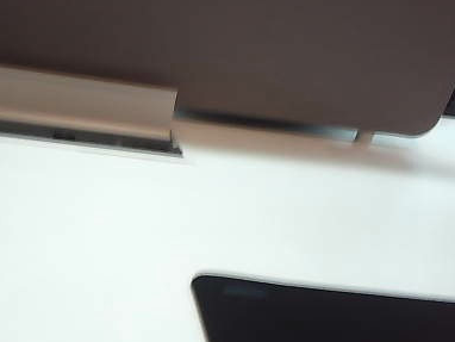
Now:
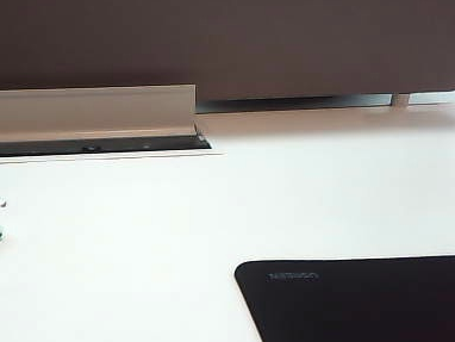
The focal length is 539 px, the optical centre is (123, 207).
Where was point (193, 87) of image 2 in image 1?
[174, 94]
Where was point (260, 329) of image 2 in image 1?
[207, 340]
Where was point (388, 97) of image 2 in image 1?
[353, 133]
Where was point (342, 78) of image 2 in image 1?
[315, 108]
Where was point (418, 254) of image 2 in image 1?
[360, 288]
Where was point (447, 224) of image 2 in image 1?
[389, 264]
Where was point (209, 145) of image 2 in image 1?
[181, 154]
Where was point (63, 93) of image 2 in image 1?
[46, 78]
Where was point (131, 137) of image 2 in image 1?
[107, 133]
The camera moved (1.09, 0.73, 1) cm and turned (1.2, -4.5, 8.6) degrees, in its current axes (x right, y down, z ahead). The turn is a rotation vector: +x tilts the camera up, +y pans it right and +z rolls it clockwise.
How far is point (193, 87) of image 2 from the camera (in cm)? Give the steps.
Match in image 1: (174, 94)
Lens distortion: small
Without the rotation = (174, 94) rotated by (-1.2, 4.5, -8.6) degrees = (200, 95)
Shift in y = 95 - 87 = 8 px, too small to triangulate
Depth ≈ 69.9 cm
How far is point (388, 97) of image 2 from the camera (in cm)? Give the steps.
Match in image 1: (353, 133)
Lens distortion: small
Without the rotation = (353, 133) rotated by (-1.2, 4.5, -8.6) degrees = (390, 104)
Shift in y = 104 - 97 = 7 px, too small to triangulate
Depth ≈ 80.6 cm
